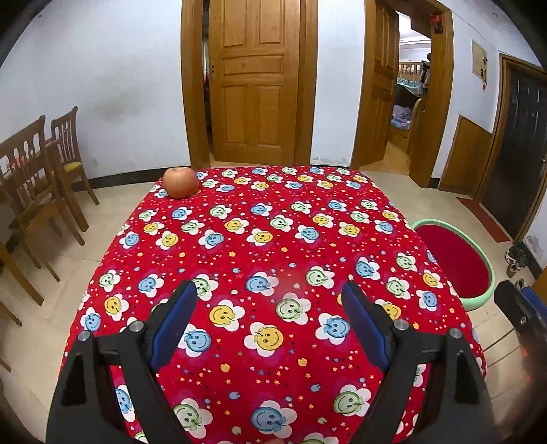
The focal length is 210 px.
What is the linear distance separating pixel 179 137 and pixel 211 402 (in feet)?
5.677

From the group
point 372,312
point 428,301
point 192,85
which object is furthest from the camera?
point 192,85

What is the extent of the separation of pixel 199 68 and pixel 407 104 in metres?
3.506

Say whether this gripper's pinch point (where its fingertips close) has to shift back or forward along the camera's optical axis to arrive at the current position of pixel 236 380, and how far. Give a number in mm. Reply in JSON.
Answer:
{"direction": "forward", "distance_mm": 24}

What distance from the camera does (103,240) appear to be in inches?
43.61

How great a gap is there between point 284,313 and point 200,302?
98 mm

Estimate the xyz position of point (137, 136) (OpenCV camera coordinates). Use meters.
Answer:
(-1.137, -0.765, 1.418)

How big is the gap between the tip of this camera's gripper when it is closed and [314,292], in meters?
0.125

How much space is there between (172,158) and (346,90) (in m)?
1.485

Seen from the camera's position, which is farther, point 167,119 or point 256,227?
point 167,119

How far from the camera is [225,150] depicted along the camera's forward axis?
1.878 metres

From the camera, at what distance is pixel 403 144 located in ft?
8.796

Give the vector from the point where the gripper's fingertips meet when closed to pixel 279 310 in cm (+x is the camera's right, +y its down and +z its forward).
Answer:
(0.9, 5.8, 8.8)

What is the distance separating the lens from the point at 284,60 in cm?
127.9

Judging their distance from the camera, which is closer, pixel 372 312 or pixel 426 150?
pixel 372 312

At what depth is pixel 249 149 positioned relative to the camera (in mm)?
1827

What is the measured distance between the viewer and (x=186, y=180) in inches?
15.35

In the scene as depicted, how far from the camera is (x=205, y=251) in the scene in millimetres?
289

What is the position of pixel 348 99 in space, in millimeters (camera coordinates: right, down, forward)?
(578, -944, 1290)

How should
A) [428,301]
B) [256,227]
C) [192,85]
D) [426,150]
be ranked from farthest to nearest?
1. [426,150]
2. [192,85]
3. [256,227]
4. [428,301]

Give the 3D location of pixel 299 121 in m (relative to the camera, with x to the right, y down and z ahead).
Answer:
(0.226, -0.823, 1.497)

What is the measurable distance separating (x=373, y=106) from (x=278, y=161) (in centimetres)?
110.8

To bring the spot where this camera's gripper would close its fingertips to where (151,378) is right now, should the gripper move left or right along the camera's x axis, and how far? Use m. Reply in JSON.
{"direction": "left", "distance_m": 0.036}

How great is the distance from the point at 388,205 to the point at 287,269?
0.283 meters

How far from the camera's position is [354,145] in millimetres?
1531

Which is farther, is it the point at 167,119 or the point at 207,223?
the point at 167,119

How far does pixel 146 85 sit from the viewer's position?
114.4 centimetres
